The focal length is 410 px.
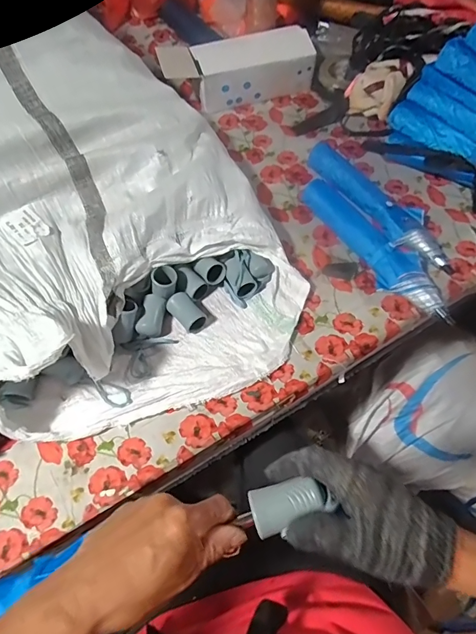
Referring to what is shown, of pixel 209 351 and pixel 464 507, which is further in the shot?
pixel 464 507

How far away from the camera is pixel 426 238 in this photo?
25.83 inches

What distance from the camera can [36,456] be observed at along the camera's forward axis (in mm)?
542

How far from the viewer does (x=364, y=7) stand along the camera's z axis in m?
0.834

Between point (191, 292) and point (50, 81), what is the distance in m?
0.383

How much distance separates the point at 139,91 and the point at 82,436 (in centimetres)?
54.1

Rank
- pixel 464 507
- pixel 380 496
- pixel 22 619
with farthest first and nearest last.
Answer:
pixel 464 507 > pixel 380 496 > pixel 22 619

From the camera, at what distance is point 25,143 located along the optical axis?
0.601 metres

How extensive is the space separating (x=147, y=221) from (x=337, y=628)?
53.1 centimetres

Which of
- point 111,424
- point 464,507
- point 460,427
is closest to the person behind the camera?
point 111,424

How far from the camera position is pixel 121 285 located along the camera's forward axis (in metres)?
0.575

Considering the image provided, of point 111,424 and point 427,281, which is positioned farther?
point 427,281

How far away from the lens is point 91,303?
562 millimetres

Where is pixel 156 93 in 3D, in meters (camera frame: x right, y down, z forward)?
(-0.134, -0.370, 0.673)

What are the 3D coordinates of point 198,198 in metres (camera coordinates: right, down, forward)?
(-0.060, -0.181, 0.621)

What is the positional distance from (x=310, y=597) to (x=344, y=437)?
21.51 inches

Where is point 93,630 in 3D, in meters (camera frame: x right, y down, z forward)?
(-0.090, 0.194, 0.252)

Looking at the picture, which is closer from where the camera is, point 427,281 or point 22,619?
point 22,619

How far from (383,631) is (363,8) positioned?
3.430ft

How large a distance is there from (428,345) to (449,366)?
7.7 cm

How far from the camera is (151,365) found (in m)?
0.594

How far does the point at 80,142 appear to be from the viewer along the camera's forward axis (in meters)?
0.636

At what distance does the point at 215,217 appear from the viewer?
25.05 inches
